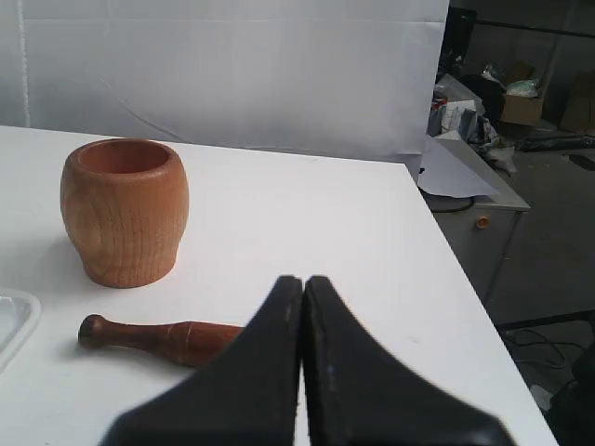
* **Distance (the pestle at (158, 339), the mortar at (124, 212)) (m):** 0.10
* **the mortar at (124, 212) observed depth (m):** 0.36
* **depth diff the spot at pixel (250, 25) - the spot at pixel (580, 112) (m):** -2.04
